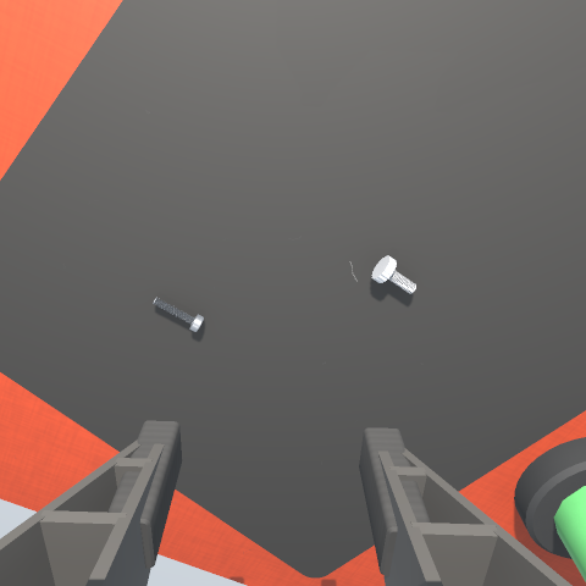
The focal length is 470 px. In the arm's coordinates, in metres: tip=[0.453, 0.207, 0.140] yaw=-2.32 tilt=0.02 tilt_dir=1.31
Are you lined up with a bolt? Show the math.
Bolt: at (388, 272)
Going straight down, the gripper lands at: (283, 234)
Error right in the image ≈ 0.054 m
Error up in the image ≈ -0.014 m
Image right, in the arm's axes = (cos(yaw), sin(yaw)) = (cos(-2.32), sin(-2.32)) = (-0.681, -0.732)
Image up, in the arm's axes = (-sin(yaw), cos(yaw)) = (0.732, -0.681)
Move = error right * image right + error up * image up = 0.054 * (-0.681, -0.732) + (-0.014) * (0.732, -0.681) = (-0.047, -0.030) m
Target = tip + move = (0.453, 0.207) + (-0.047, -0.030) = (0.406, 0.177) m
Length of the move = sqrt((-0.047)^2 + (-0.030)^2) = 0.056 m
Lined up (within 0.02 m)? 0.056 >= 0.02, so no
